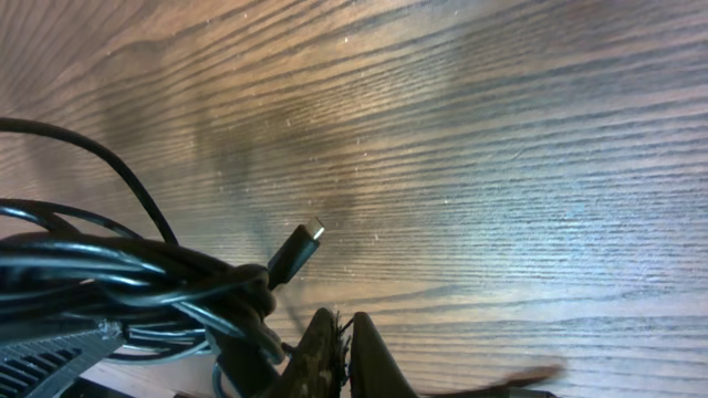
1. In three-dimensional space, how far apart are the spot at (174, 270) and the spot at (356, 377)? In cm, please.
6.4 centimetres
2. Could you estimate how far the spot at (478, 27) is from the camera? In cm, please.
11.5 centimetres
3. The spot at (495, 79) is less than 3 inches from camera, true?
nope
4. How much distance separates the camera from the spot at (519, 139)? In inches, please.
5.0 inches
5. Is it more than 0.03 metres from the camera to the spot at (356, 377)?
yep
